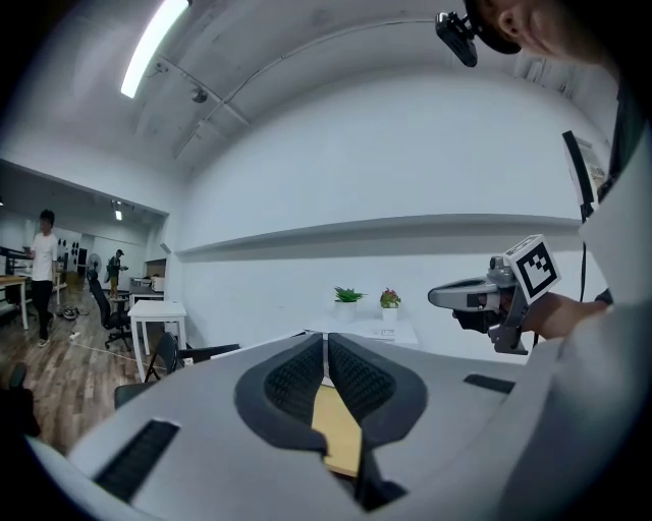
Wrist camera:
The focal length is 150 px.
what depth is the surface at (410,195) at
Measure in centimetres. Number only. 65.2
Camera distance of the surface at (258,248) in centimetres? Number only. 121.7
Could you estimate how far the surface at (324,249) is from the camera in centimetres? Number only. 97.6
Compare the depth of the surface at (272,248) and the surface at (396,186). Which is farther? surface at (272,248)
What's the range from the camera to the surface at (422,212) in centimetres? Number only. 62.1
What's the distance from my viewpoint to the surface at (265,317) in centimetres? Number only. 109.9
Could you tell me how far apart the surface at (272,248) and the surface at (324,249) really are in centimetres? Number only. 44.3
